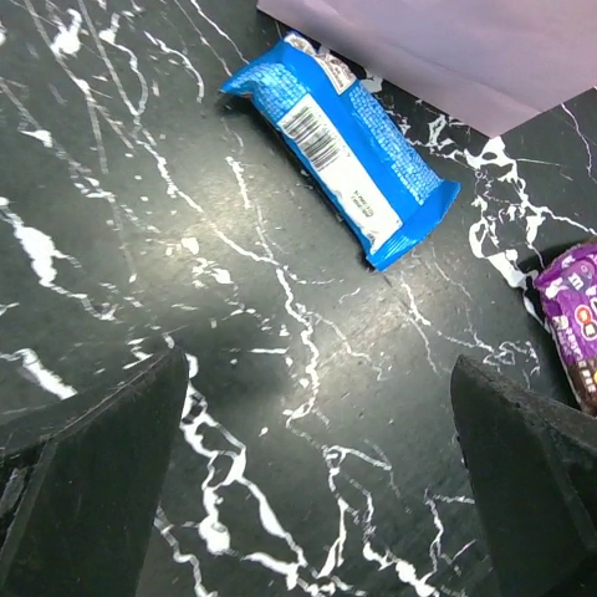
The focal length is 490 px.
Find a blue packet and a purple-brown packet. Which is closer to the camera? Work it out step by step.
Blue packet: pixel (393, 199), depth ~ 24.9 cm
Purple-brown packet: pixel (581, 305), depth ~ 27.7 cm
Compare the depths: 24.9 < 27.7
Answer: blue packet
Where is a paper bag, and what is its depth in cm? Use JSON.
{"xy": [495, 62], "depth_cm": 21.5}
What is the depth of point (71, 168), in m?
0.227
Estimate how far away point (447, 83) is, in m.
0.245
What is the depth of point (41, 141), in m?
0.224
